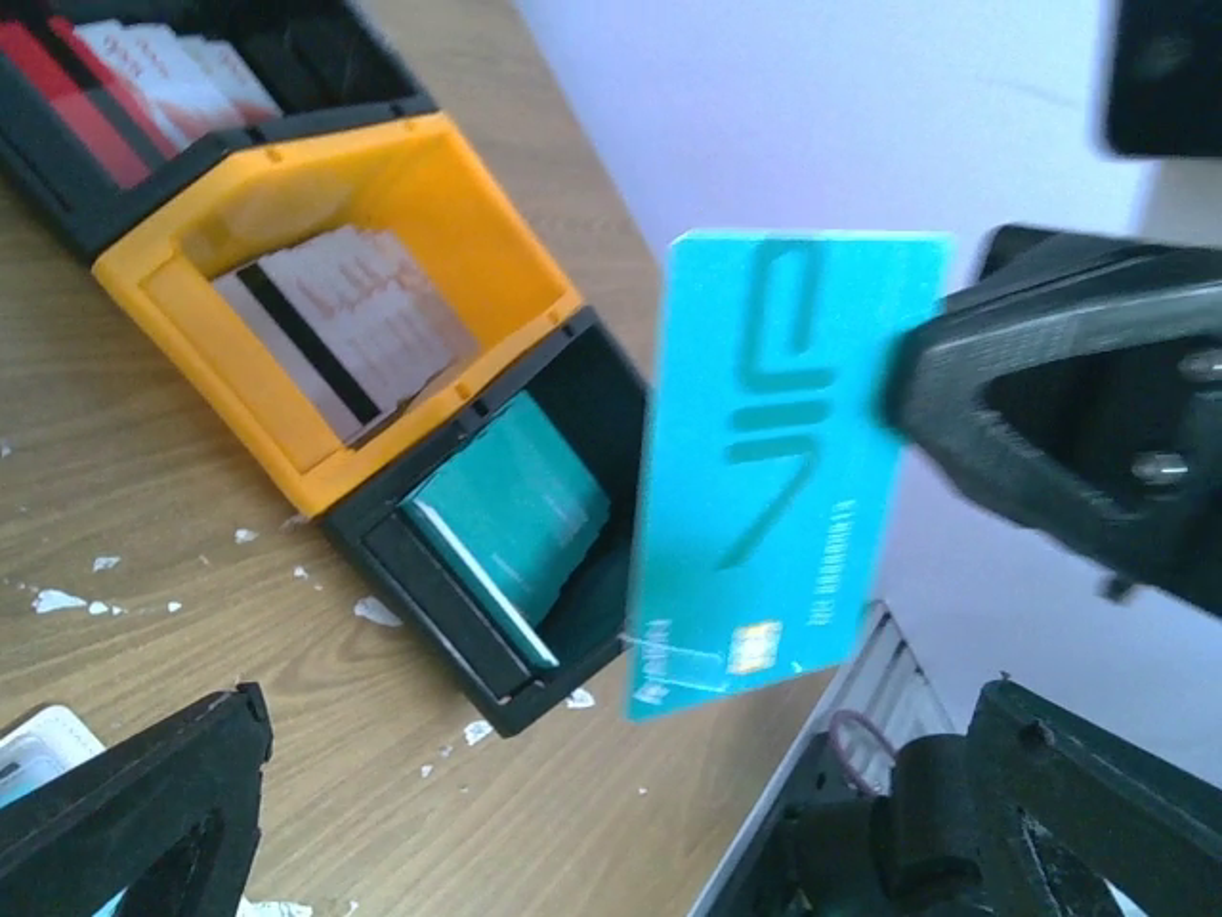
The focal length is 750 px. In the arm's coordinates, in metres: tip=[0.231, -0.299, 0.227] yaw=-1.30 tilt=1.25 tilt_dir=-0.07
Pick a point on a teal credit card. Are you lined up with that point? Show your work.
Teal credit card: at (770, 453)
Where the gripper would land if lowered vertically: (89, 909)
Offset right in the picture ~ 0.018 m
Offset up in the picture ~ 0.045 m
Picture right, in the arm's axes = (cos(yaw), sin(yaw)) = (cos(-1.30), sin(-1.30)) = (0.267, -0.964)
Picture up, in the arm's axes = (-sin(yaw), cos(yaw)) = (0.964, 0.267)
Move = offset right * picture right + offset up * picture up = 0.018 * (0.267, -0.964) + 0.045 * (0.964, 0.267) = (0.048, -0.005) m
Goal = tip + move = (0.231, -0.299) + (0.048, -0.005) = (0.279, -0.304) m
Distance to move = sqrt(0.048**2 + (-0.005)**2) = 0.048 m
Lined up (within 0.02 m)? 0.048 >= 0.02, so no
